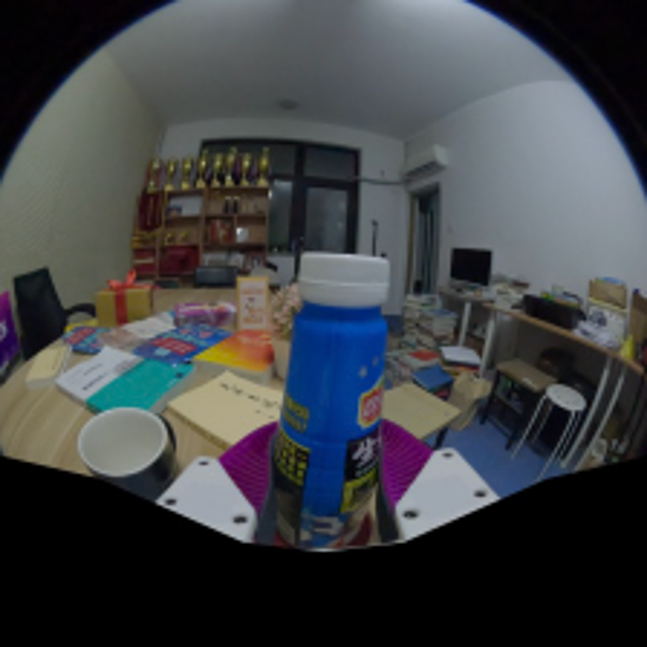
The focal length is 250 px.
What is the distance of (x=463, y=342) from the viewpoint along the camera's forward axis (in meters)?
2.27

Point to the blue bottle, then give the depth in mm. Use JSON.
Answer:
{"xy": [333, 405], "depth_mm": 88}

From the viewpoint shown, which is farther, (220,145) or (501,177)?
(220,145)

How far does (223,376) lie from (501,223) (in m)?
2.56

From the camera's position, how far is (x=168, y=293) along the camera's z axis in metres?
1.26

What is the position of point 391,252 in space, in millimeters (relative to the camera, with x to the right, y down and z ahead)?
(1057, -1107, 3835)

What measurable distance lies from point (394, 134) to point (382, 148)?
1.151ft

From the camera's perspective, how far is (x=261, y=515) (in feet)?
0.20

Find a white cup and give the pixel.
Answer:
(125,446)

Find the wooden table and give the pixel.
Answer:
(47, 420)

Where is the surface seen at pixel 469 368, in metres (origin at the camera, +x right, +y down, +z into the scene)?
(1.094, 0.350, 1.668)

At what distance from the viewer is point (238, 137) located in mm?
2700

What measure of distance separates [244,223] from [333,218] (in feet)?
4.27

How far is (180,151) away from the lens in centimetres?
249.8

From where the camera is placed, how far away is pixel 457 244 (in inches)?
100.55

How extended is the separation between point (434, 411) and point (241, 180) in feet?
10.66

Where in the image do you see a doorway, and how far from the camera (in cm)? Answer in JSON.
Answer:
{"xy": [319, 203], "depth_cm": 337.2}

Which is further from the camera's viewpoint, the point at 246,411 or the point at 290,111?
the point at 290,111

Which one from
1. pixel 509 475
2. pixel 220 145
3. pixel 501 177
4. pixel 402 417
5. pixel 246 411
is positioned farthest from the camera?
pixel 220 145

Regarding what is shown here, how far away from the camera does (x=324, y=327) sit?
0.09m

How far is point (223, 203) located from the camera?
281.8 centimetres
